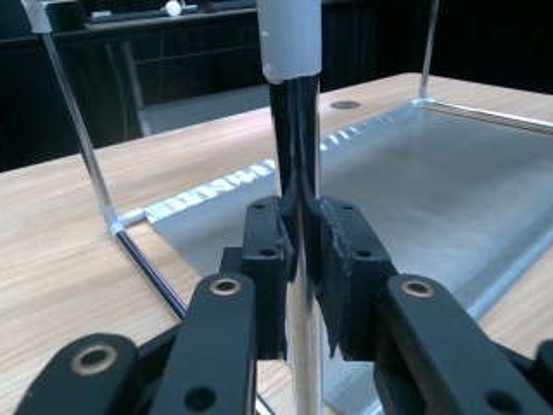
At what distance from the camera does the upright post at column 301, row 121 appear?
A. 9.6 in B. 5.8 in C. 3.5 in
C. 3.5 in

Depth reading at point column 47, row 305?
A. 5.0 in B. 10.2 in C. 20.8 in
B. 10.2 in

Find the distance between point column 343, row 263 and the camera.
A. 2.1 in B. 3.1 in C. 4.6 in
B. 3.1 in

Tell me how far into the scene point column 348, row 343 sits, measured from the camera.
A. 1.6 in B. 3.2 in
B. 3.2 in

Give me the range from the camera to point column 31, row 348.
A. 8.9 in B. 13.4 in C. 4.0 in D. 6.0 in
A. 8.9 in

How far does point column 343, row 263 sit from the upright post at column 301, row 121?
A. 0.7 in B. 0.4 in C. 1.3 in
C. 1.3 in

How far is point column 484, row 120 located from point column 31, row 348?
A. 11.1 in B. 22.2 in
B. 22.2 in

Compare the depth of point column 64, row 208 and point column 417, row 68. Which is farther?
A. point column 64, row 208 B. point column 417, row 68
B. point column 417, row 68

